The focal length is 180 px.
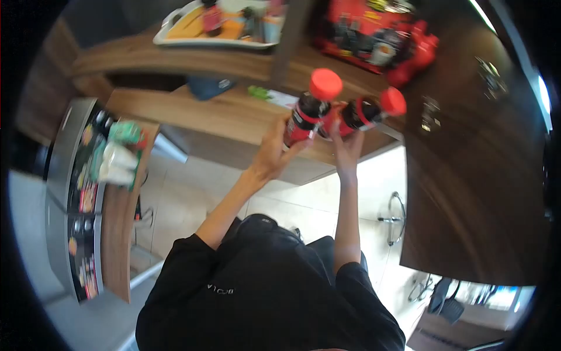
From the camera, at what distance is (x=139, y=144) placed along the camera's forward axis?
600mm

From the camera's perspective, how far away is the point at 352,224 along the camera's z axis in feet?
1.192

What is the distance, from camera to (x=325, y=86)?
0.558ft

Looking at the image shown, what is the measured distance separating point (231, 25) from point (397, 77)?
493 millimetres

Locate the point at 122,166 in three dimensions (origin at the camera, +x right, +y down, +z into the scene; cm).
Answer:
(-71.8, -3.4, 54.9)

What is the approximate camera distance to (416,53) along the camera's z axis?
0.991 ft

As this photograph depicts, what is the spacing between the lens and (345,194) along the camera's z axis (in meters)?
0.361

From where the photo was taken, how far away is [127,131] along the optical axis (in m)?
0.514

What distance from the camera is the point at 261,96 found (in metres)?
0.757

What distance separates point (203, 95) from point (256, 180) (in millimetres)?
642

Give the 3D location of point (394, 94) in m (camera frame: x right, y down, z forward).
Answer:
(0.141, -0.102, 0.180)

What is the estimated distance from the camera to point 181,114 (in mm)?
707

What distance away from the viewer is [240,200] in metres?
0.331

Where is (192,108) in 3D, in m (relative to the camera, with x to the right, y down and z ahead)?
(-0.432, -0.312, 0.724)
